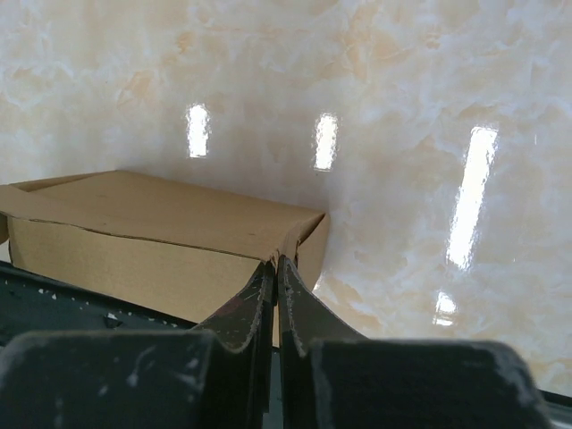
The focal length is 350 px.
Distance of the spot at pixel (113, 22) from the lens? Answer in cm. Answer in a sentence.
The distance between the lens and the spot at pixel (113, 22) is 25.9 cm.

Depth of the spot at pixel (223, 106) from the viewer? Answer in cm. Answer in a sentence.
Relative to the camera, the spot at pixel (223, 106) sits at a depth of 25.1 cm.

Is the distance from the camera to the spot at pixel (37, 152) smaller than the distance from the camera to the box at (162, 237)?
no

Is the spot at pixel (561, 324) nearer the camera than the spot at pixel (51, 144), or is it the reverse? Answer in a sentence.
For the spot at pixel (561, 324) versus the spot at pixel (51, 144), closer to the camera is the spot at pixel (561, 324).

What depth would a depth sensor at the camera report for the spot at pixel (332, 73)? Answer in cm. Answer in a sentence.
From where the picture was taken, the spot at pixel (332, 73) is about 22.7 cm away.

